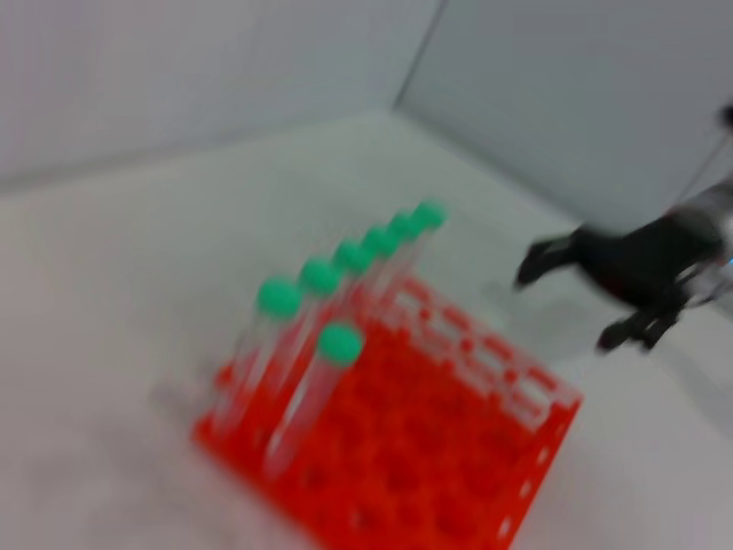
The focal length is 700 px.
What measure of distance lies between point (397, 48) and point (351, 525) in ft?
2.175

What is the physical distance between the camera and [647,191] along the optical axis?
879mm

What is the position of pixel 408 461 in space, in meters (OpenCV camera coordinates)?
(0.027, 0.102, 0.389)

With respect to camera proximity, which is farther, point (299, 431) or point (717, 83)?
point (717, 83)

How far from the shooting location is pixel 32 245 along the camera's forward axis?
17.97 inches

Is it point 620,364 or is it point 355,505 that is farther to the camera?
point 620,364

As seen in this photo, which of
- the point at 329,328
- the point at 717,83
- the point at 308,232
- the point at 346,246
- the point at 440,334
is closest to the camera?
the point at 329,328

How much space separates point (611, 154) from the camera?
88.0cm

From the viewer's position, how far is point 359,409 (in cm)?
40.4

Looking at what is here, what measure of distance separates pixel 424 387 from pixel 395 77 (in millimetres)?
591

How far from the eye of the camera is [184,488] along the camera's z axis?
1.198 ft

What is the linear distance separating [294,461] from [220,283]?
0.175 meters

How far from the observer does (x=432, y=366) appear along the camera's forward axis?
1.517 ft

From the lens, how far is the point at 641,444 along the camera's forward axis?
580 mm

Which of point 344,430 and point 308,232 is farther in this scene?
point 308,232

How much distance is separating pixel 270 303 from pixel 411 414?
13.4 cm

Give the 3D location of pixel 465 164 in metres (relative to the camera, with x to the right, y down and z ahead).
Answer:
(0.140, -0.149, 0.915)

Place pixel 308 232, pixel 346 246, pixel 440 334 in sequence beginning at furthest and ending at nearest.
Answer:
pixel 308 232, pixel 440 334, pixel 346 246

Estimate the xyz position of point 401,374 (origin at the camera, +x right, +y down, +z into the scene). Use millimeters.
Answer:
(27, 61, 442)

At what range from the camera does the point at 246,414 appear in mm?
376

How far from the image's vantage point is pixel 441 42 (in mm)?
918

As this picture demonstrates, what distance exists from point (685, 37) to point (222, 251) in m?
0.598

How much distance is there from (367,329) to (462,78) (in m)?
0.562
